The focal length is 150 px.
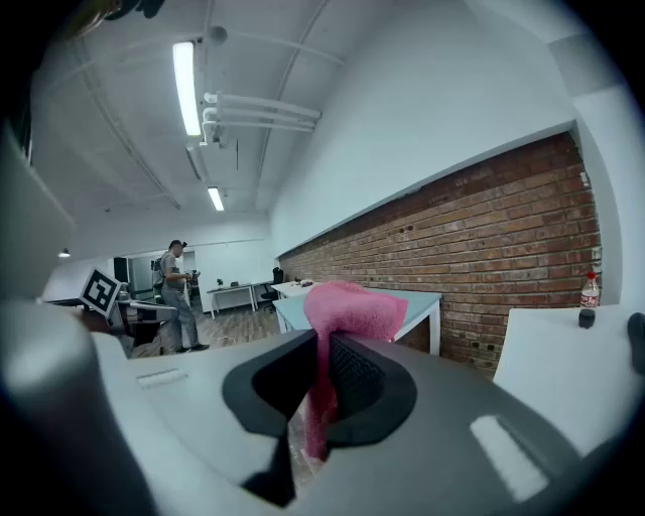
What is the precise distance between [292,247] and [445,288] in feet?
8.196

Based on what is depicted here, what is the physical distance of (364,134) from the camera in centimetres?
95.6

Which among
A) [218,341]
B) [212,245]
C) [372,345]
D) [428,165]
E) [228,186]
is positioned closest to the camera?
[372,345]

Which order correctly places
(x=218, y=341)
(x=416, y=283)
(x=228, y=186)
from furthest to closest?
(x=228, y=186) > (x=218, y=341) > (x=416, y=283)

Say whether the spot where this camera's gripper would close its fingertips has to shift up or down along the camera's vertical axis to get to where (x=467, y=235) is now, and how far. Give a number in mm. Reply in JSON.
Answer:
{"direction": "up", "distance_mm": 160}

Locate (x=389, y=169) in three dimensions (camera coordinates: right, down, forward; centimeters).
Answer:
(40.6, -54.6, 85.0)

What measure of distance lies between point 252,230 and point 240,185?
1.684 metres

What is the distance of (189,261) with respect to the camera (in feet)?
12.368

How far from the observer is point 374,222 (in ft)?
3.946

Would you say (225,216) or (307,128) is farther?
(225,216)

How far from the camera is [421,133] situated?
608 millimetres

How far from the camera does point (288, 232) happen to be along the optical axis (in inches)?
116.87

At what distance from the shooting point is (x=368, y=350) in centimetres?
7.8

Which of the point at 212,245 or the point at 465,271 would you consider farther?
the point at 212,245

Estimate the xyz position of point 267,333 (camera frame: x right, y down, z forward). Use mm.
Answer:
(-991, 1327, 2373)

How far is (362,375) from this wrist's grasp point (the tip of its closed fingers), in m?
0.047

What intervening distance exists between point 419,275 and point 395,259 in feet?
0.708

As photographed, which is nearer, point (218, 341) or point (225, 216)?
point (218, 341)

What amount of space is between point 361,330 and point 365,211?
117.0 centimetres

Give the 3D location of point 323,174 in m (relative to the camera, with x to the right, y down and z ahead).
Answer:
(-0.025, -0.893, 1.562)

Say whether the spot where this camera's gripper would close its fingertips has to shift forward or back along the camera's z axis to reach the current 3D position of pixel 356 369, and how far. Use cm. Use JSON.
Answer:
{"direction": "back", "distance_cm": 3.1}

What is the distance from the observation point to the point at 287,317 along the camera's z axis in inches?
35.00

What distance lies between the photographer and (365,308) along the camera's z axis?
100 millimetres

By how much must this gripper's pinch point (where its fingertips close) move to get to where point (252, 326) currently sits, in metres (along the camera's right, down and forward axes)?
(-1.456, 1.357, 2.638)

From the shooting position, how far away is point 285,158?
2614 millimetres

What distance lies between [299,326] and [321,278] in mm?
1462

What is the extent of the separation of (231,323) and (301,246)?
7.915ft
